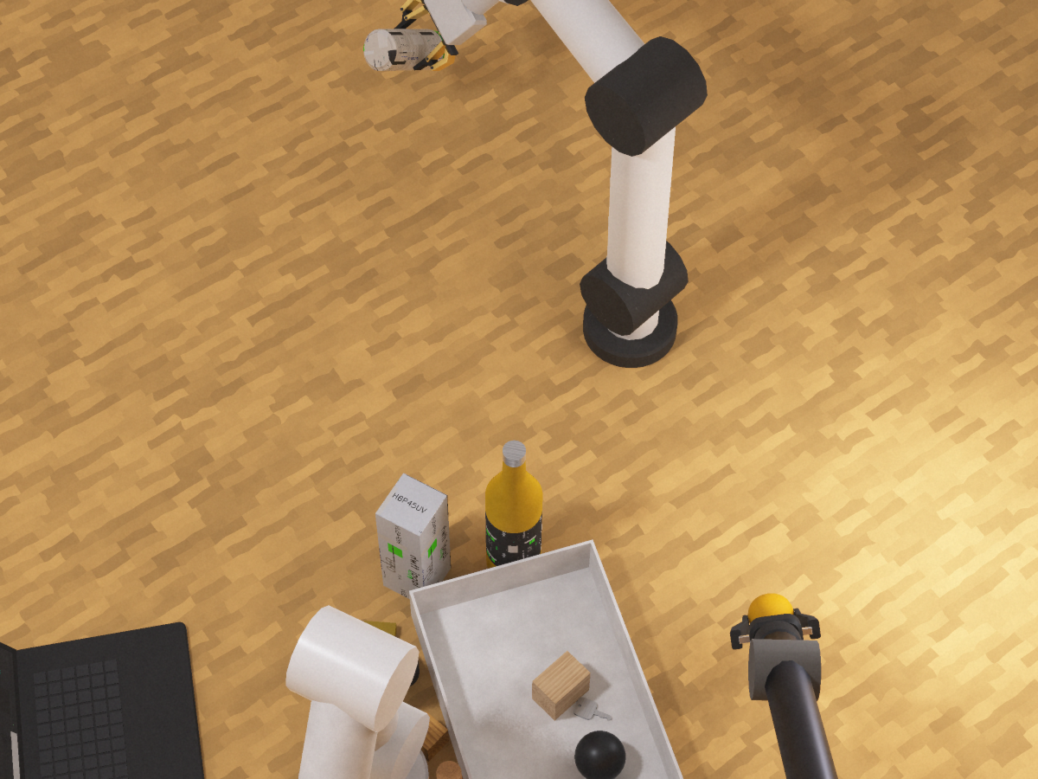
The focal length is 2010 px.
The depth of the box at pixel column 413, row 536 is 2.60 m.
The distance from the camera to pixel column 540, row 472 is 2.88 m.
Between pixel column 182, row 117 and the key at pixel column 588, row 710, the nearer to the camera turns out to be the key at pixel column 588, row 710.
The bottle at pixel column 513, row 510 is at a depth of 2.62 m.
